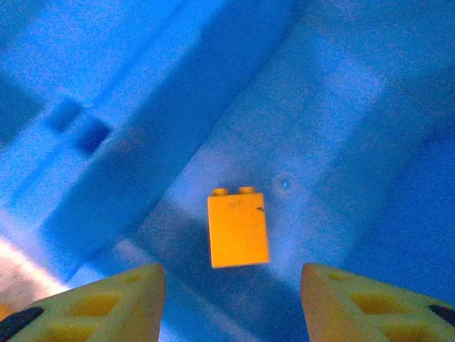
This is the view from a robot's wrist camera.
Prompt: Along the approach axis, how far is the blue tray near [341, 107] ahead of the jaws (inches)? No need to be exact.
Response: 5in

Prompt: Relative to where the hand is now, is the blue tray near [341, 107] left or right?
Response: Right

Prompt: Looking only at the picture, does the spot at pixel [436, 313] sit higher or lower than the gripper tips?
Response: Lower

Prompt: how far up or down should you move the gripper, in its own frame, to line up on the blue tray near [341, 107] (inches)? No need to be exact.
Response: Up: 1in

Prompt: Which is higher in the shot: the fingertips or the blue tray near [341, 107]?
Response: The blue tray near [341, 107]

